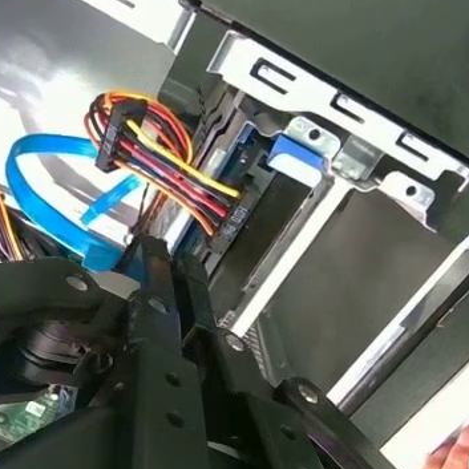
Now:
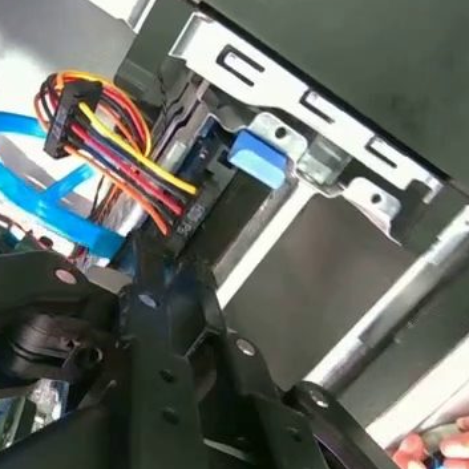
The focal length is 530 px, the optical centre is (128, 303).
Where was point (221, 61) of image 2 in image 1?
[254, 73]
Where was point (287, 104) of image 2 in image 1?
[319, 108]
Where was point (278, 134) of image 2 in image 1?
[312, 136]
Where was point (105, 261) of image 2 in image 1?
hidden
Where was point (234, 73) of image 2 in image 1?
[267, 83]
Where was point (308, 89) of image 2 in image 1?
[338, 93]
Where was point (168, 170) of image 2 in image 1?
[210, 176]
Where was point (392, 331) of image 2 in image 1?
[435, 317]
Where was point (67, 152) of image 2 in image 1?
[117, 165]
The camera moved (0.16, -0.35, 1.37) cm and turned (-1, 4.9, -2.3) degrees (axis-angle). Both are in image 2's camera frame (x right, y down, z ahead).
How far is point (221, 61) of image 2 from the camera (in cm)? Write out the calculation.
In image 1: (254, 73)
Lens distortion: small
Corrected for the turn = (254, 73) rotated by (1, -4.9, 2.3) degrees = (217, 70)
Shift in y = 70 - 61 = 9 px, too small to triangulate
Depth by eye ~ 13.1 cm
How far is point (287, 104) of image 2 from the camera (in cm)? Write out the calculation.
In image 1: (319, 108)
Lens distortion: small
Corrected for the turn = (319, 108) rotated by (1, -4.9, 2.3) degrees = (278, 110)
Shift in x = 278 - 287 = -9 px, too small to triangulate
Depth by eye ~ 13.5 cm
